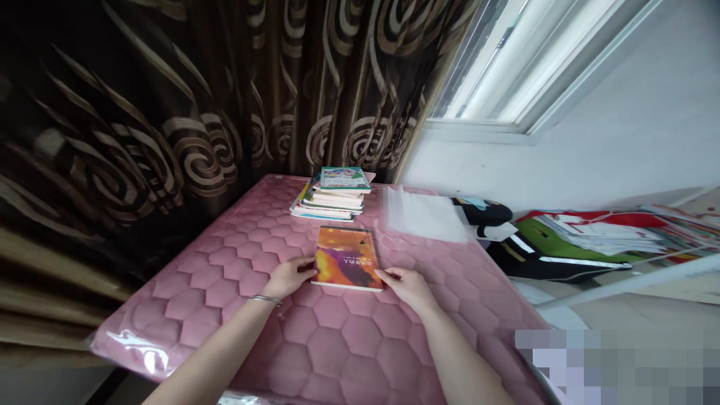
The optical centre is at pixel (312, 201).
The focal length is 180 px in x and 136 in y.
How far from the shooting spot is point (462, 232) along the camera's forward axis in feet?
1.74

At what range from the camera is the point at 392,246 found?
49.1 cm

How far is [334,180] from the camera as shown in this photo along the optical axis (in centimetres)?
57.1

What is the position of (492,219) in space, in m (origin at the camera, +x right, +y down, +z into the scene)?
(0.918, 0.120, 0.904)

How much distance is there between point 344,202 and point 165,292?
496 mm

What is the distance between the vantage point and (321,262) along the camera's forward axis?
0.42m

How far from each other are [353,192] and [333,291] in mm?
333

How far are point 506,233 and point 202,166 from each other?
147.3 centimetres

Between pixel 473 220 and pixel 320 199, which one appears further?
pixel 473 220

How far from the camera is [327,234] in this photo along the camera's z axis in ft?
1.64

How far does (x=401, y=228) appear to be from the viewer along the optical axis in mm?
544

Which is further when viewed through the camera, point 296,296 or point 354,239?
point 354,239

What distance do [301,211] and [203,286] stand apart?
35.5 cm

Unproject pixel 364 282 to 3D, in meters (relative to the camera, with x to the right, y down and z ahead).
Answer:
(0.109, 0.225, 0.375)

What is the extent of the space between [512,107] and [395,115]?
748 millimetres

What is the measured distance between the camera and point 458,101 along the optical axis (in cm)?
114.6

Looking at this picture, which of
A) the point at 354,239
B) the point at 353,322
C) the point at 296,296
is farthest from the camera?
the point at 354,239

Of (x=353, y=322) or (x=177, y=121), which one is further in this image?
(x=177, y=121)

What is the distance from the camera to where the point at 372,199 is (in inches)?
28.39

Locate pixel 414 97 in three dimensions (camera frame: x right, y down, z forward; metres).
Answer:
(0.341, -0.468, 0.597)

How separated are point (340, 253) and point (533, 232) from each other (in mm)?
1405

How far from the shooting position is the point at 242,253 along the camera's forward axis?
46.1 centimetres

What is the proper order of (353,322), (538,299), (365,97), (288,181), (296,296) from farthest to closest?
1. (538,299)
2. (288,181)
3. (365,97)
4. (296,296)
5. (353,322)
